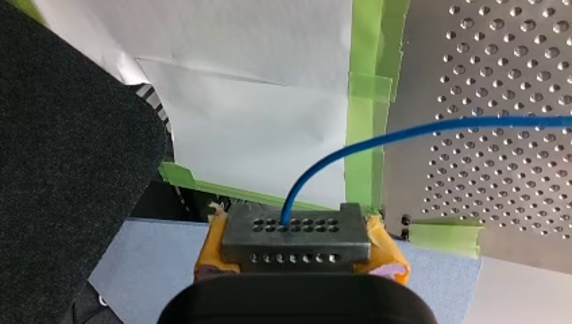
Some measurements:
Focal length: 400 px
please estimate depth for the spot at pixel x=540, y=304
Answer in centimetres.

75.7

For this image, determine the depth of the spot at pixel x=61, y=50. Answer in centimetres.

48.3

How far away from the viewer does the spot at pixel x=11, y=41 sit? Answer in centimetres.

45.1

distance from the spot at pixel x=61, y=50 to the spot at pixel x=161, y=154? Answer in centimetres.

16.6

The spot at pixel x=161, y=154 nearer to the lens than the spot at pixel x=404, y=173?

no

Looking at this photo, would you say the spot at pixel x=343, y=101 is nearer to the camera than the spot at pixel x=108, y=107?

yes

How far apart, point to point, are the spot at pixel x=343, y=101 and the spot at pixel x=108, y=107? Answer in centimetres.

29.5

